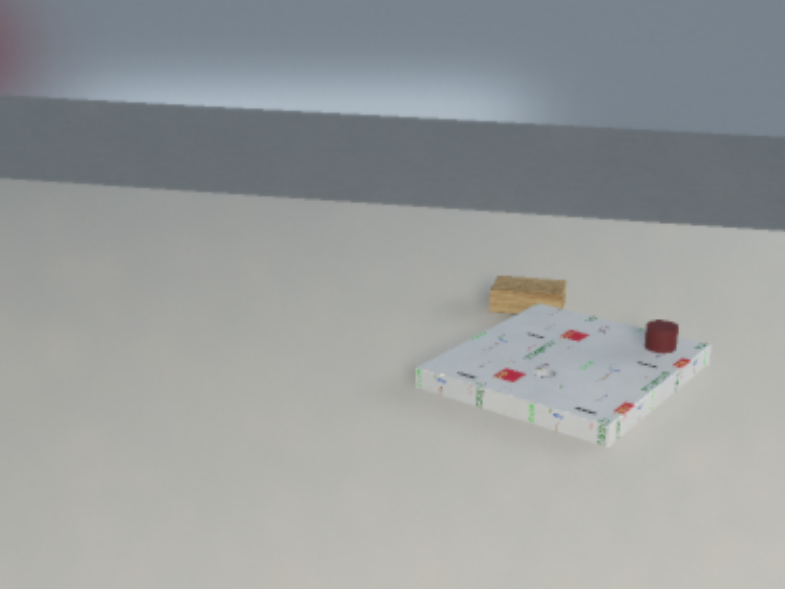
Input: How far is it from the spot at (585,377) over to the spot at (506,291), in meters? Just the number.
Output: 0.150
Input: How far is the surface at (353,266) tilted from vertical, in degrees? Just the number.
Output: 90
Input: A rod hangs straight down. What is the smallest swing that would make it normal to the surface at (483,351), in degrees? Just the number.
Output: 0
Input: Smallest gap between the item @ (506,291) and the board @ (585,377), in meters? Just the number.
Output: 0.008
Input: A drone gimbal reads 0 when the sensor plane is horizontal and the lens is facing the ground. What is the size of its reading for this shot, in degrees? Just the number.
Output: 71
